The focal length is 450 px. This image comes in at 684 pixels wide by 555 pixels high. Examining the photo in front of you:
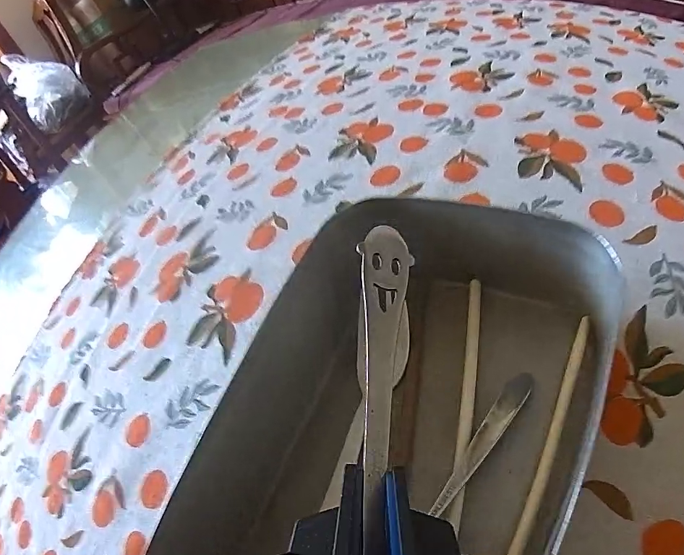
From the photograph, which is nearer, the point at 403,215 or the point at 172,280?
the point at 403,215

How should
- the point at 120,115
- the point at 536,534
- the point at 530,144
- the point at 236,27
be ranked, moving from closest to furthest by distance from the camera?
the point at 536,534 → the point at 530,144 → the point at 120,115 → the point at 236,27

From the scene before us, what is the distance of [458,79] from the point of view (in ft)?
1.164

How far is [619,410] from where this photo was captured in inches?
5.86

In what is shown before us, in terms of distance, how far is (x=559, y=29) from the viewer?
387mm

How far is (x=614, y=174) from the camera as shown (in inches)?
9.06

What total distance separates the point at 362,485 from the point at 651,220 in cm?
21.1

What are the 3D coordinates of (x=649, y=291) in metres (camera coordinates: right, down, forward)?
(0.145, 0.000, 0.176)

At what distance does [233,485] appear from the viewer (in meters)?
0.156

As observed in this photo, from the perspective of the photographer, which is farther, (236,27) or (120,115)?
(236,27)

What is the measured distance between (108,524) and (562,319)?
0.259m

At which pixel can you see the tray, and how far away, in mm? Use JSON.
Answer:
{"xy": [520, 231], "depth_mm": 165}

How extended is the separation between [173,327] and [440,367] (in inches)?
6.83

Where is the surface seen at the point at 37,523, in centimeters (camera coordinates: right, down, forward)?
(-21.3, 15.0, 21.5)

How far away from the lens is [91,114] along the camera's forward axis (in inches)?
57.99

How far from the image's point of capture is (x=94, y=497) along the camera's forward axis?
0.211m

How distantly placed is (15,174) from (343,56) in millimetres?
1359

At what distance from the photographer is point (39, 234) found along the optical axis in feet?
1.696
